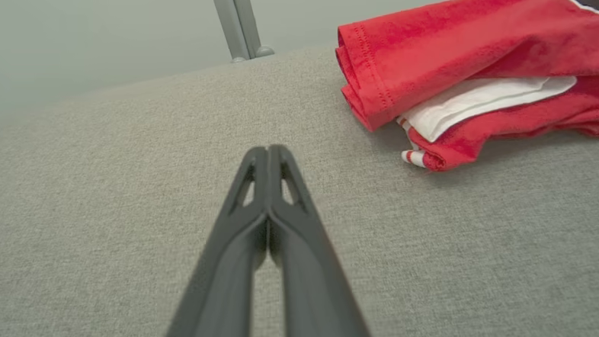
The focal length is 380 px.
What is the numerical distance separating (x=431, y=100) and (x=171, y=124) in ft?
0.734

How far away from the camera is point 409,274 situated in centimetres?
20.5

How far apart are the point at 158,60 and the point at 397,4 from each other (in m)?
0.486

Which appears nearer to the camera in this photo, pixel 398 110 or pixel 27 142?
pixel 398 110

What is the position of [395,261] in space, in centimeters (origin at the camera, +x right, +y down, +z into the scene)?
(5.0, 4.8, 21.0)

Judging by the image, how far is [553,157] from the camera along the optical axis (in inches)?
9.55

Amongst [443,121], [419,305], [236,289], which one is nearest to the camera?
[236,289]

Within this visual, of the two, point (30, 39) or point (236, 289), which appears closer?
point (236, 289)

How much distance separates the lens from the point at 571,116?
0.775 feet

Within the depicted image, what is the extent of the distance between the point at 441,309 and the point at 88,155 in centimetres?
30.1

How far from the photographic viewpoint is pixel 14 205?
0.291 meters

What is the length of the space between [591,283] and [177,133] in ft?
0.945

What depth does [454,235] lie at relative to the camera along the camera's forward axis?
0.216 meters

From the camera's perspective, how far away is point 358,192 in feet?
0.801

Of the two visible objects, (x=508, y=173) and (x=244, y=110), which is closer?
(x=508, y=173)

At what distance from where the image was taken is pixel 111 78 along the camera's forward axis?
0.746 m

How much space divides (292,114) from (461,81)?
132 millimetres

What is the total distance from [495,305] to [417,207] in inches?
2.41

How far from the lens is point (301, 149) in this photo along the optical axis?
0.281 meters

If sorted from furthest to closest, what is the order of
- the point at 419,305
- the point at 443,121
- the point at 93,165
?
1. the point at 93,165
2. the point at 443,121
3. the point at 419,305

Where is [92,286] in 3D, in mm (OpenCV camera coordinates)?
(-126, 73, 225)

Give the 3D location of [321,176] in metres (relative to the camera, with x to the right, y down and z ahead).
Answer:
(0.014, 0.005, 0.258)

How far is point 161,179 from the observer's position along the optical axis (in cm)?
28.2
